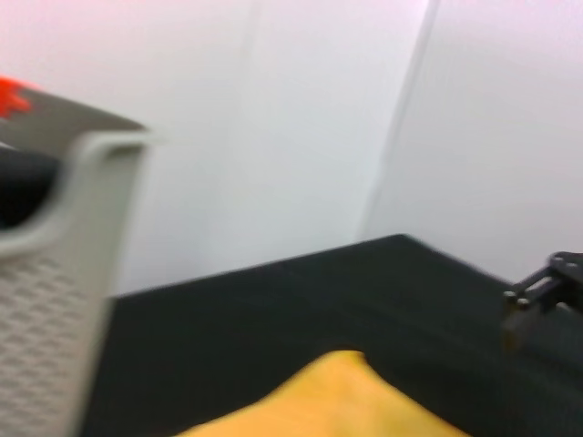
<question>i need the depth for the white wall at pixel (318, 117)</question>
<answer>About 74.3 centimetres</answer>
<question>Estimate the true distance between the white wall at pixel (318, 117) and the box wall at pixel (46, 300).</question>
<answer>About 56.1 centimetres</answer>
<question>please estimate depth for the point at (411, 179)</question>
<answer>About 88.2 centimetres</answer>
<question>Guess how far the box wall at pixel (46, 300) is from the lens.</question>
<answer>About 22.8 centimetres</answer>
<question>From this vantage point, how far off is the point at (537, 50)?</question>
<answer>About 78.0 centimetres</answer>
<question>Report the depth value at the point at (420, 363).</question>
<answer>About 54.5 centimetres</answer>
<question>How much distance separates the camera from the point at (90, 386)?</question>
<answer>About 39.0 centimetres</answer>
